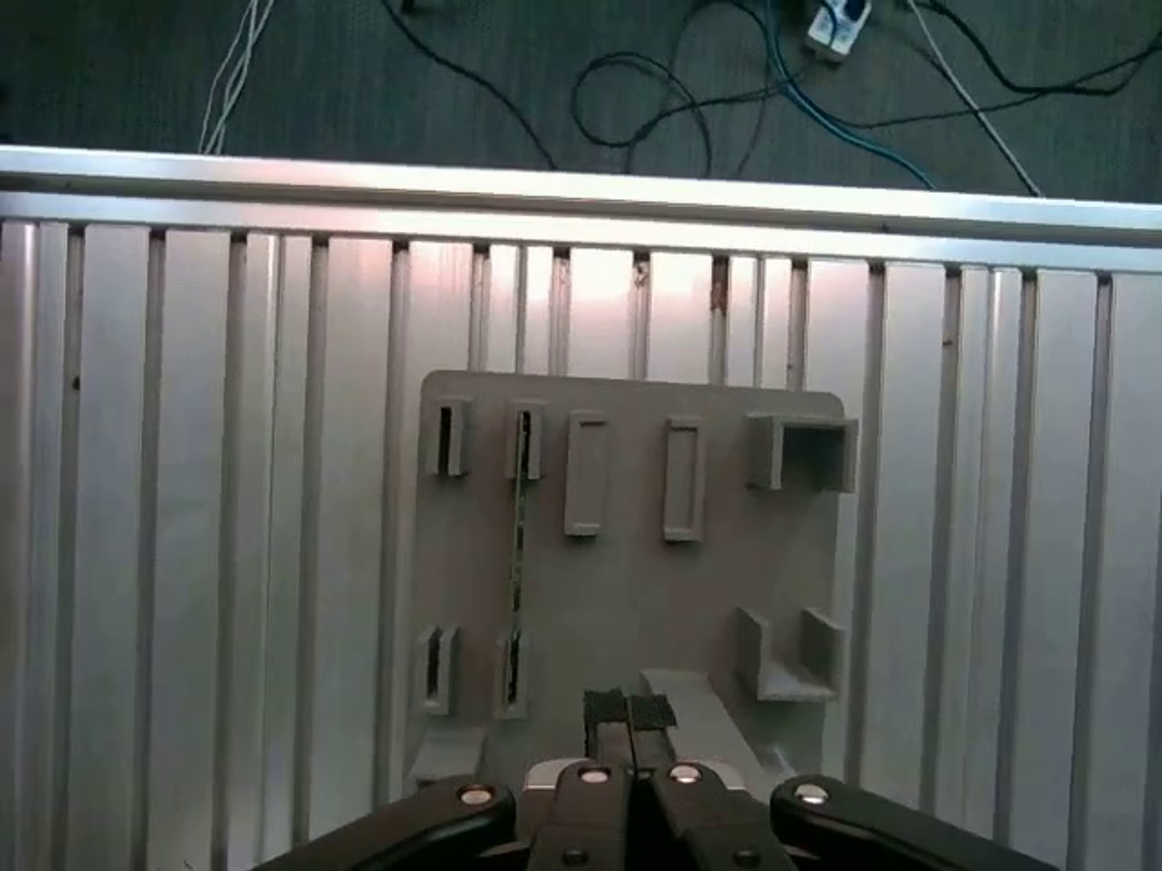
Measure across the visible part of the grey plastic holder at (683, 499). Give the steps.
Physical size ≈ 20.5 cm
Edges: (413, 575), (830, 597)
Size in the image = √((830 − 413)² + (597 − 575)²) = 418 px
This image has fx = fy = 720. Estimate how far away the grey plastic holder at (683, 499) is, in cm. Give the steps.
Distance = focal length × physical size / size in the image = 720 × 20.5 / 418 = 35.3 cm
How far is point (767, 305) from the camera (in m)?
0.36
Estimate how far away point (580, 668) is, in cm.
35.1
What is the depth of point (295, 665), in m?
0.35
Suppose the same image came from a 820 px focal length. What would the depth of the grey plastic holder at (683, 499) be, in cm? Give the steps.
Distance = focal length × physical size / size in the image = 820 × 20.5 / 418 = 40.2 cm
